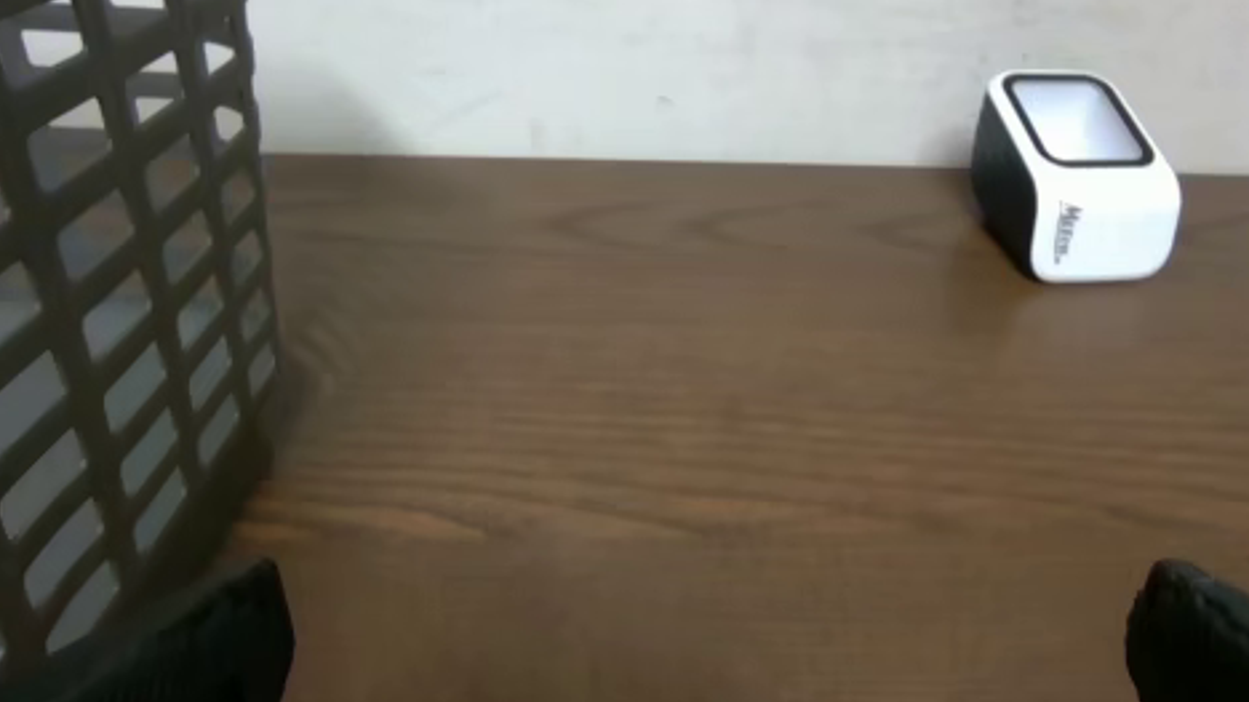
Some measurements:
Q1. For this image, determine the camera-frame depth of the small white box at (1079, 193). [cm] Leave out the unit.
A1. 46.1

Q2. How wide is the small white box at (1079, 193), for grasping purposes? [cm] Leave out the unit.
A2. 11.4

